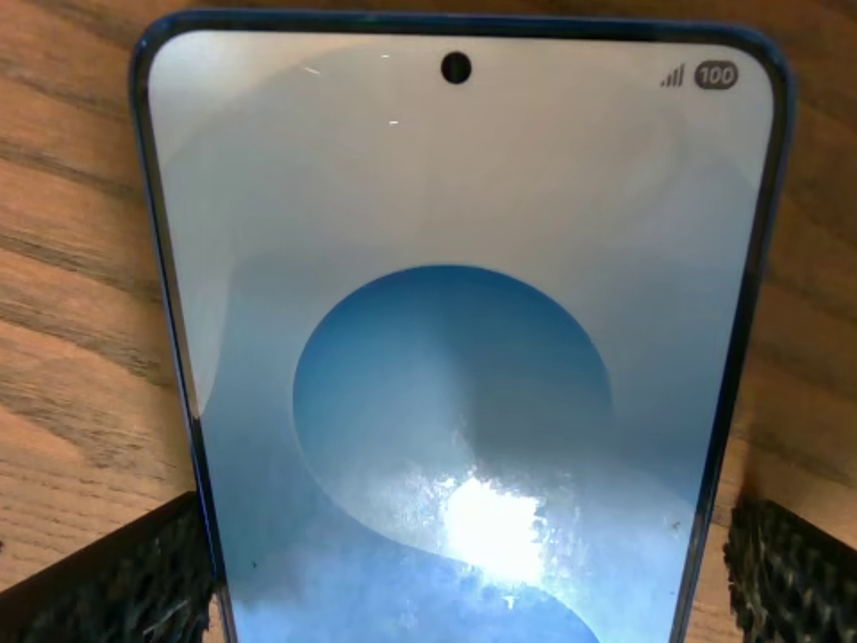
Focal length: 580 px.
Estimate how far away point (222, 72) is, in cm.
6.4
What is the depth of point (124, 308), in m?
0.083
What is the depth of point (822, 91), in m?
0.072
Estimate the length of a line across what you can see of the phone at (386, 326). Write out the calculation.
Real size ≈ 7.4 cm
Opposite edges: (172, 326), (748, 326)
Size in the image = 748 - 172 = 576 px
